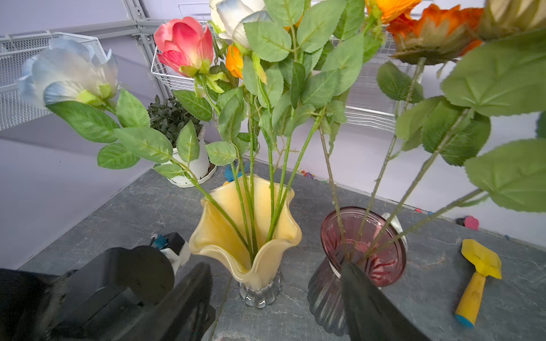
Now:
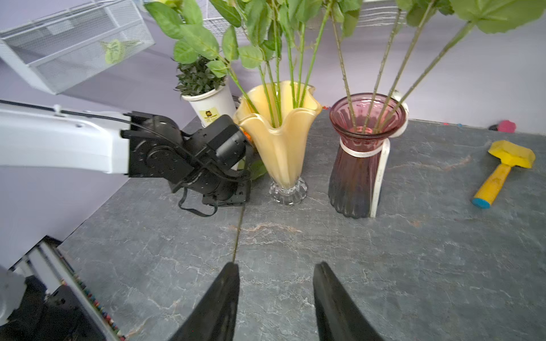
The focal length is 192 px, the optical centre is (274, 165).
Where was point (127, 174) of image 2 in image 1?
moved
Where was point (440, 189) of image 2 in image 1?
[422, 295]
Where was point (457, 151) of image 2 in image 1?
[433, 246]
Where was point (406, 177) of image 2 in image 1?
hidden
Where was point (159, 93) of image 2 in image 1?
hidden
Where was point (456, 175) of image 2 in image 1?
[435, 278]
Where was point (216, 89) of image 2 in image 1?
hidden
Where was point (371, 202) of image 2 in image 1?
hidden
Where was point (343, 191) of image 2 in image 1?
[327, 308]
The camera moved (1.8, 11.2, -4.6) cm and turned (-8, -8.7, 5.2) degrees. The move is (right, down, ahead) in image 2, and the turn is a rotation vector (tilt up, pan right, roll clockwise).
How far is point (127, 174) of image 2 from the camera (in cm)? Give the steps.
Same point in image 1: it moved, so can't triangulate
Estimated depth ≈ 20.9 cm
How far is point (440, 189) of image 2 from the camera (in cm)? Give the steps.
Same point in image 1: (422, 295)
Lens distortion: small, but non-square pixels can throw off triangulation
Estimated depth ≈ 40.3 cm
